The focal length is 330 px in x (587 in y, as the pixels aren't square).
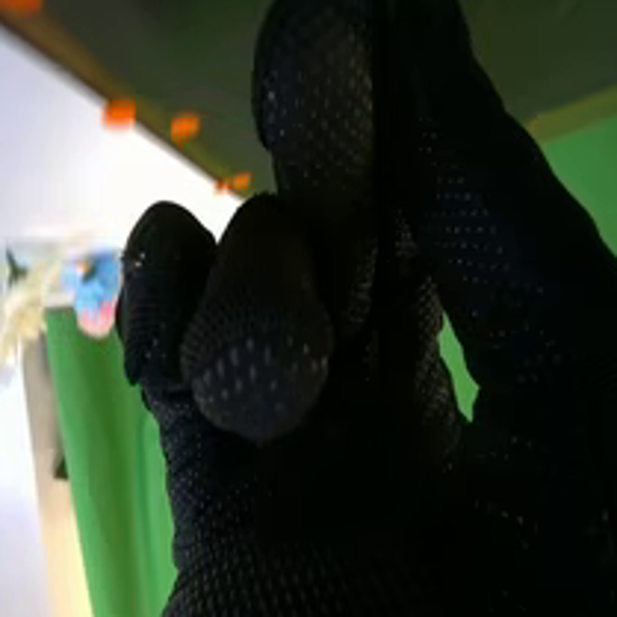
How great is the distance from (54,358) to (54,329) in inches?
1.81

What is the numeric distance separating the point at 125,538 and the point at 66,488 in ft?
8.079

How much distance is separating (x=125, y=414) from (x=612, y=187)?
1.260 meters

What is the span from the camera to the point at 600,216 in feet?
2.449

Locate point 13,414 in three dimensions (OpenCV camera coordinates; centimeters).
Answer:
(-231.2, 46.8, 256.3)

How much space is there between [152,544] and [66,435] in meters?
0.297

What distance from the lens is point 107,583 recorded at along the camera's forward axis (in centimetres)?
92.9

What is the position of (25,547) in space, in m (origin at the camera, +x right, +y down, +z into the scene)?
(-2.216, 1.052, 2.567)

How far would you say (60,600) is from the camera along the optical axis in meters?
2.662

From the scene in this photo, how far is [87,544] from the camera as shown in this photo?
92.2 centimetres

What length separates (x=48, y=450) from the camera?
269.4 cm

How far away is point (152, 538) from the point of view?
0.994 m

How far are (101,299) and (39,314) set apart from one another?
5.4cm

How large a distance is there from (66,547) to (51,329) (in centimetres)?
254.7

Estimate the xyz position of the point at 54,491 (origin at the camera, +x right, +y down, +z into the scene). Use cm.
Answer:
(-209.3, 84.9, 270.5)

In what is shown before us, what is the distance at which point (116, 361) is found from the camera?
925mm

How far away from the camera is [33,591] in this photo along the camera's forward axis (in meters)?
2.568

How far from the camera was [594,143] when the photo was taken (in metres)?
0.742
